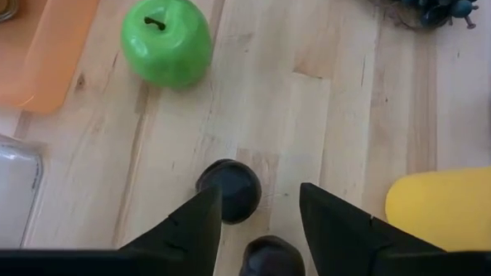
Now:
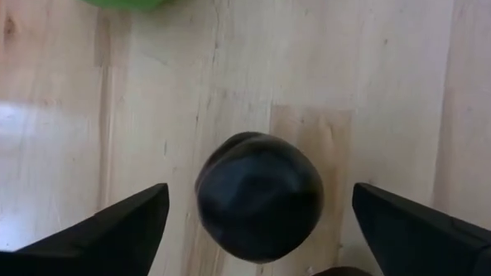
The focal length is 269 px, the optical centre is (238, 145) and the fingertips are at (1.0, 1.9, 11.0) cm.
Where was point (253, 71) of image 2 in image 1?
[229, 128]
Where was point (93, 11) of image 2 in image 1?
[139, 81]
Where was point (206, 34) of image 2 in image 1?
[205, 105]
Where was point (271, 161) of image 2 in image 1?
[239, 171]
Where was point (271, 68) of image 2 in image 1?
[239, 128]
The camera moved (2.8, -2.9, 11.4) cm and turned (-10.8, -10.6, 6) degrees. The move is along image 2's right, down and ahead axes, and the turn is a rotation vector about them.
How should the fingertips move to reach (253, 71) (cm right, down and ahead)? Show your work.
Same point in image 1: (229, 128)
Lens distortion: small
Corrected for the turn = (229, 128) rotated by (10.8, 10.6, -6) degrees = (275, 74)
Shift in x = 275 - 253 = 22 px
Pixels from centre = 275 - 238 = 37 px
Depth = (focal length × move right - pixels from centre × move ahead) / shift = (269 × 2.8 - 37 × 11.4) / 22 = (753.2 - 421.8) / 22 = 331.4 / 22 = 15.1 cm
Right of the camera = (x - centre x) × depth / focal length = (253 - 238) × 15.1 / 269 = 0.8 cm
Down from the camera = (y - centre y) × depth / focal length = (71 - 145) × 15.1 / 269 = -4.2 cm
From the fingertips = (right, down, depth) - fingertips = (0.8, -4.2, 15.1) - (1.0, 1.9, 11.0) = (-0.2, -6.1, 4.1) cm
Would the fingertips close on that exact spot? no
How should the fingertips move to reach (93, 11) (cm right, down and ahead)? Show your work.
Same point in image 1: (139, 81)
Lens distortion: small
Corrected for the turn = (139, 81) rotated by (10.8, 10.6, -6) degrees = (180, 38)
Shift in x = 180 - 93 = 87 px
Pixels from centre = 180 - 238 = -58 px
Depth = (focal length × move right - pixels from centre × move ahead) / shift = (269 × 2.8 - (-58) × 11.4) / 87 = (753.2 - (-661.2)) / 87 = 1414.4 / 87 = 16.3 cm
Right of the camera = (x - centre x) × depth / focal length = (93 - 238) × 16.3 / 269 = -8.8 cm
Down from the camera = (y - centre y) × depth / focal length = (11 - 145) × 16.3 / 269 = -8.1 cm
From the fingertips = (right, down, depth) - fingertips = (-8.8, -8.1, 16.3) - (1.0, 1.9, 11.0) = (-9.8, -10.0, 5.3) cm
Would the fingertips close on that exact spot? no
